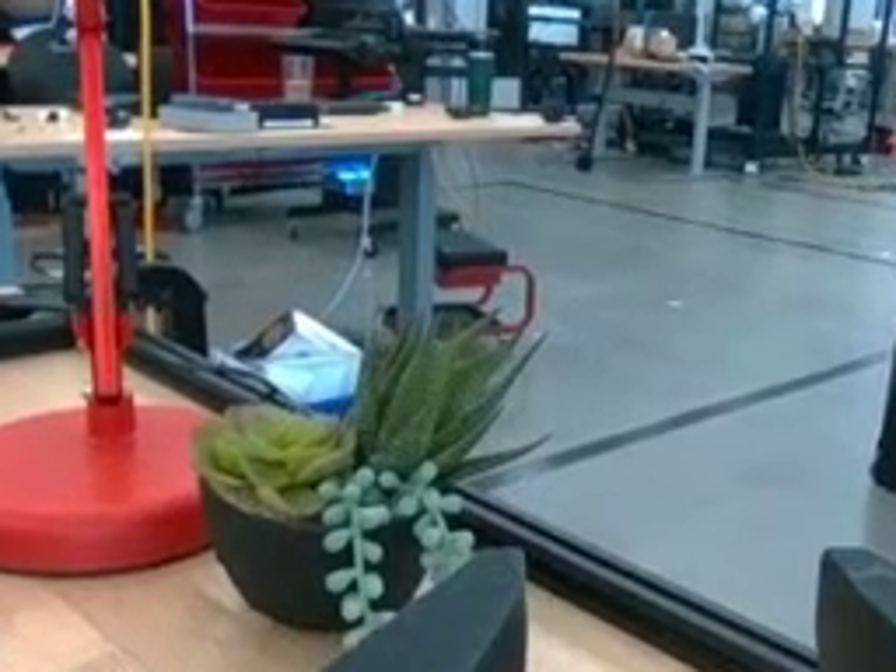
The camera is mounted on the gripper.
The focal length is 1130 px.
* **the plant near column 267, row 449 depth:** 432 millimeters
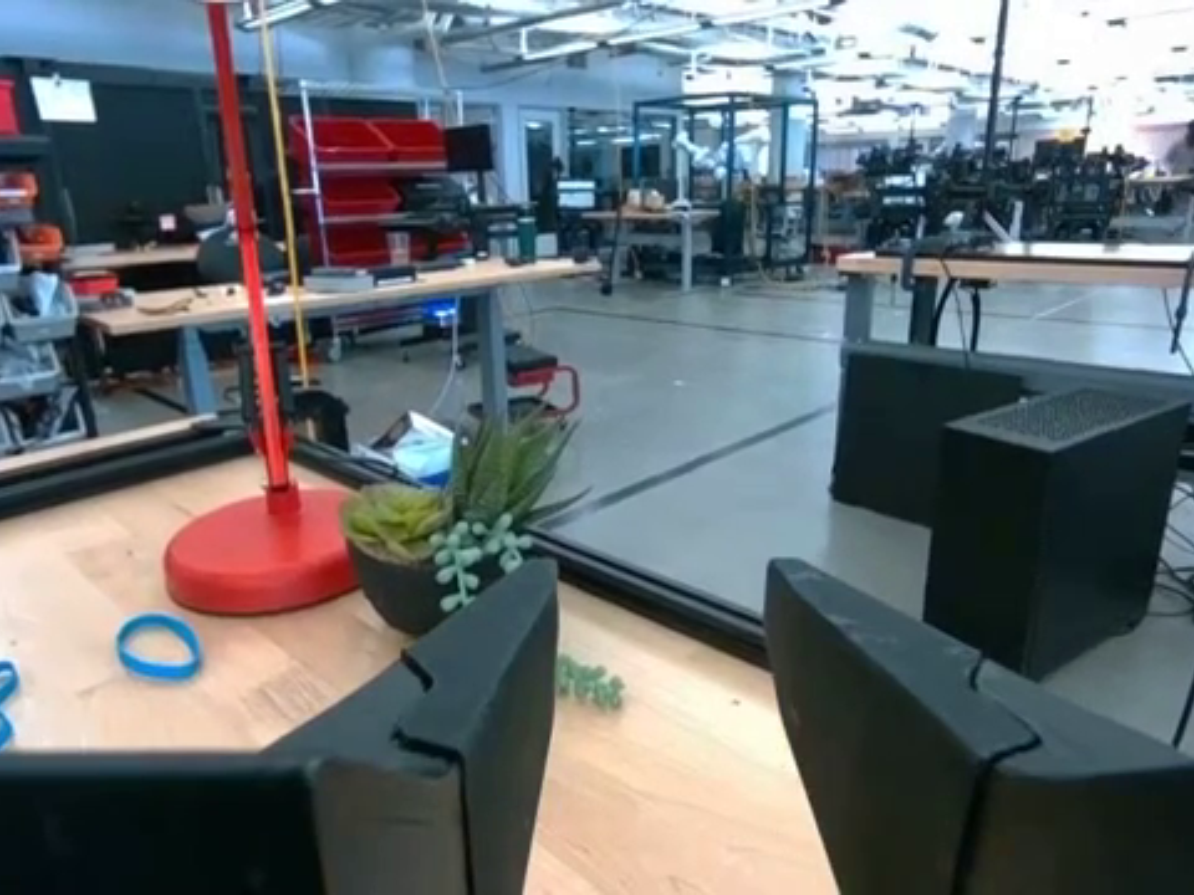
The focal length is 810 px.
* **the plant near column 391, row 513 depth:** 438 millimeters
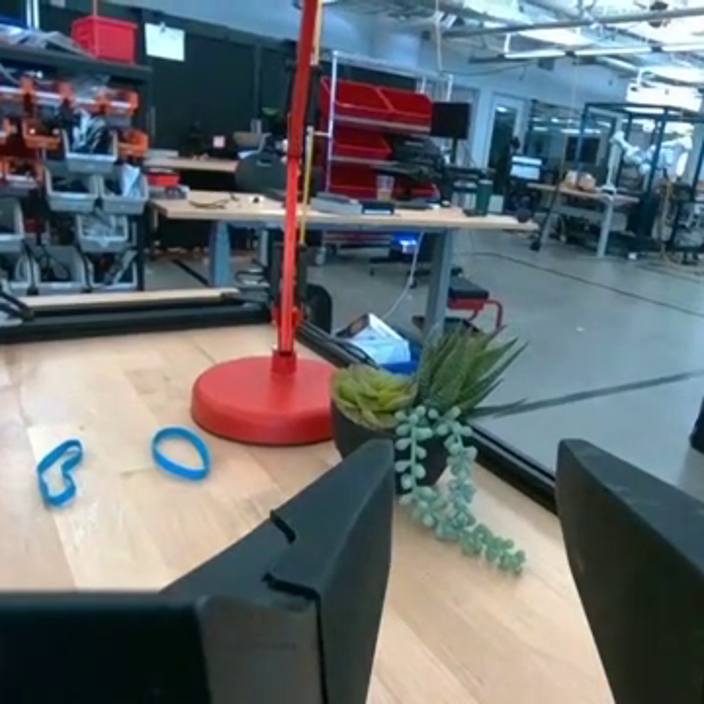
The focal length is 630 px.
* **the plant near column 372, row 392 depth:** 445 millimeters
